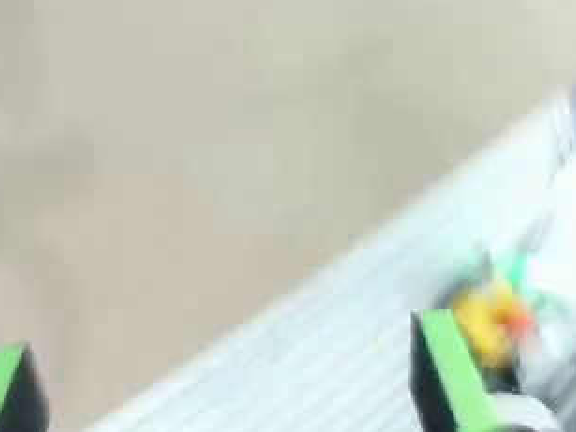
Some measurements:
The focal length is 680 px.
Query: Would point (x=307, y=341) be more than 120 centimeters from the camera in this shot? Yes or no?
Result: No
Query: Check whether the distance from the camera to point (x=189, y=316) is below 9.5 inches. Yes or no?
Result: No
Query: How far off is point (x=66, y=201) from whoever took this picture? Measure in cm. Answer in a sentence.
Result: From the lens, point (x=66, y=201) is about 41.6 centimeters away.
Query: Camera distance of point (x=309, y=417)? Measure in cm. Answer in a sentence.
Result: Relative to the camera, point (x=309, y=417) sits at a depth of 73.6 centimeters.
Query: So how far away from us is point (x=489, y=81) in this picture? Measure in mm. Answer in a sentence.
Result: Point (x=489, y=81) sits 600 millimeters from the camera.
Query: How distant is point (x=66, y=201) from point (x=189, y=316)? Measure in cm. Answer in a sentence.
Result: As the crow flies, point (x=189, y=316) to point (x=66, y=201) is 12.4 centimeters.
